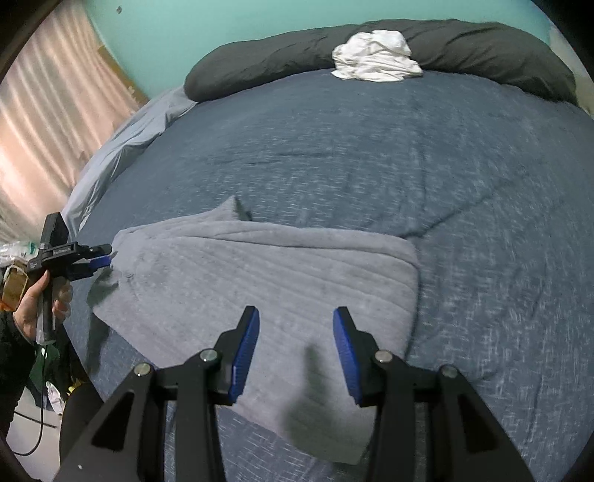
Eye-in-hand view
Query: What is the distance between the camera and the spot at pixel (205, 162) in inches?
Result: 18.8 inches
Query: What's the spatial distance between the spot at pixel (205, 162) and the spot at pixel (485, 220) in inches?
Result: 21.7 inches
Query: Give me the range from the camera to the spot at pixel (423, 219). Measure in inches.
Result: 9.1 inches
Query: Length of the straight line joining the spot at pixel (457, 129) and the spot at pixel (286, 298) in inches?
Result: 16.7 inches
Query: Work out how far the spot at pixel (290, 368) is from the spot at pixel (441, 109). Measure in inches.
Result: 21.7 inches
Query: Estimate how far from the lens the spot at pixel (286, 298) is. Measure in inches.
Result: 7.5 inches
